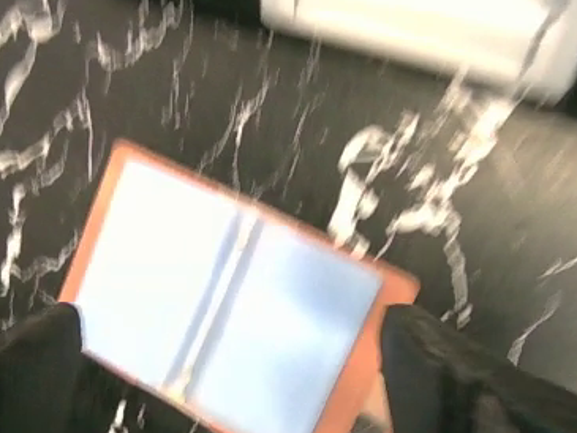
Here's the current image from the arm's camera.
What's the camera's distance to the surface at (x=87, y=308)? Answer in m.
about 0.307 m
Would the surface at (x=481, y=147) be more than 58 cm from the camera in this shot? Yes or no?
no
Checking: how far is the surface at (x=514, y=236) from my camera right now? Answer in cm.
about 25.5 cm
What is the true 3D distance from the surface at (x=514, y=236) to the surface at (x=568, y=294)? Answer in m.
about 0.031 m
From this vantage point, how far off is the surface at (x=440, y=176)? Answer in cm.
about 26.5 cm
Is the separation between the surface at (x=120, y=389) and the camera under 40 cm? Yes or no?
yes
